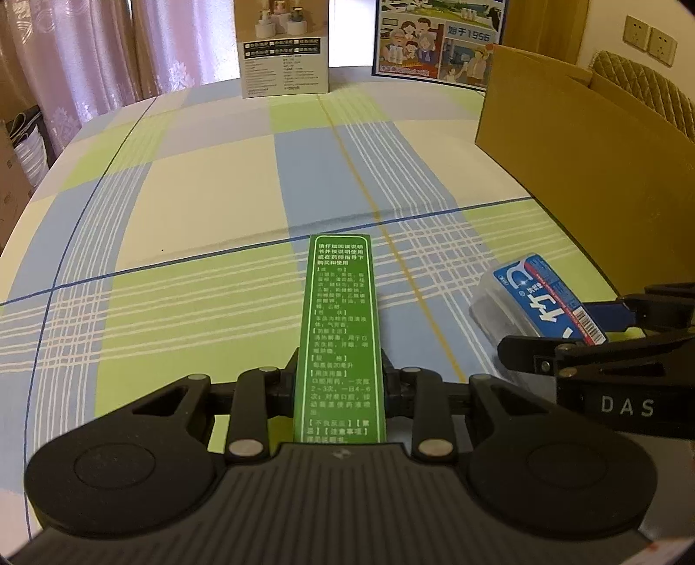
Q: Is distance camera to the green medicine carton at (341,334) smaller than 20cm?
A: Yes
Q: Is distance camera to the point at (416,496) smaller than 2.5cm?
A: No
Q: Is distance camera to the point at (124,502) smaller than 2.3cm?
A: No
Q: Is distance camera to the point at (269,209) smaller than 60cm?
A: Yes
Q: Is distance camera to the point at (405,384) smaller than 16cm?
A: Yes
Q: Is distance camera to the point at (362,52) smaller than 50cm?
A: No
